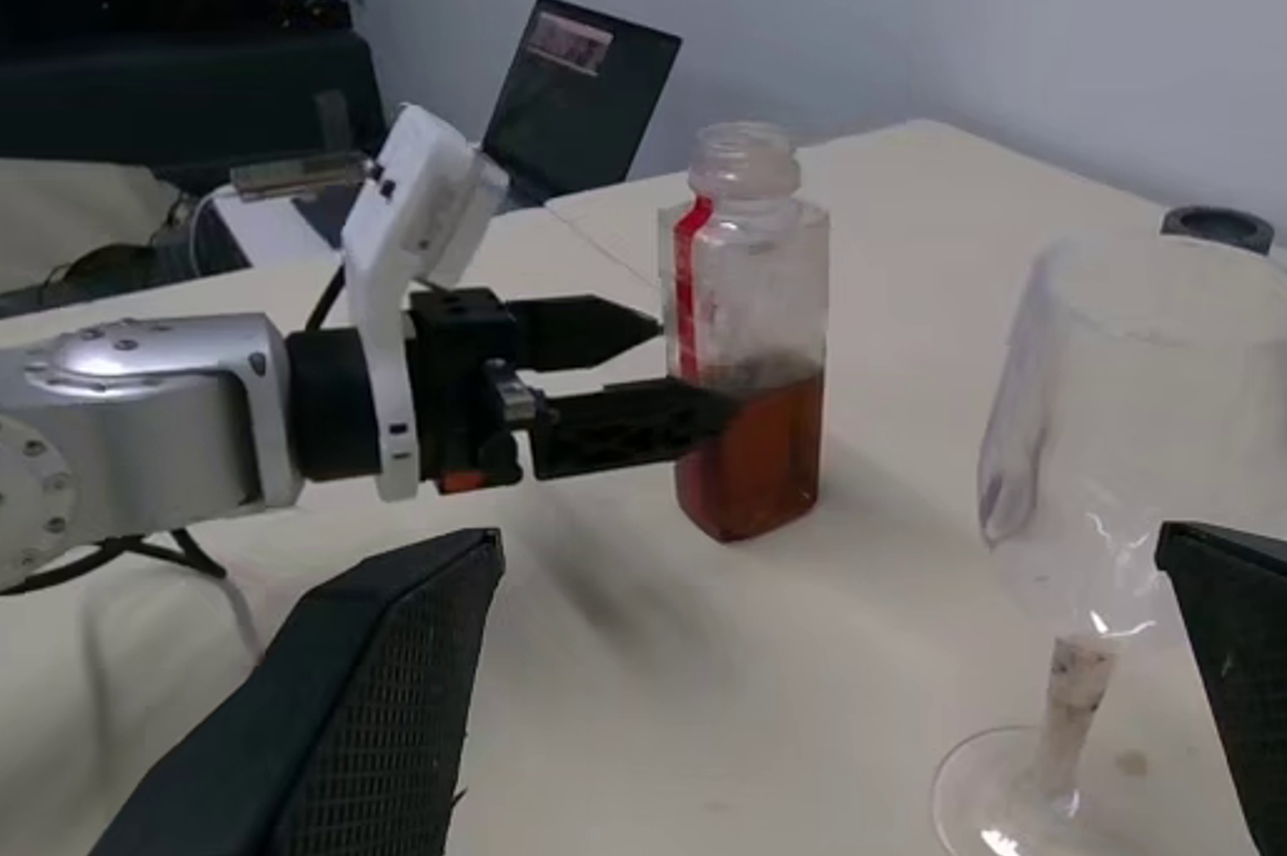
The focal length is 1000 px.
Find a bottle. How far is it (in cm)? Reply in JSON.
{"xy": [749, 246], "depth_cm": 32.7}
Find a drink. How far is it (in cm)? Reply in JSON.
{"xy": [749, 484], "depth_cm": 38.6}
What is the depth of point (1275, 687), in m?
0.083
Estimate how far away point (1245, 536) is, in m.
0.096
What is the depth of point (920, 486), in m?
0.427
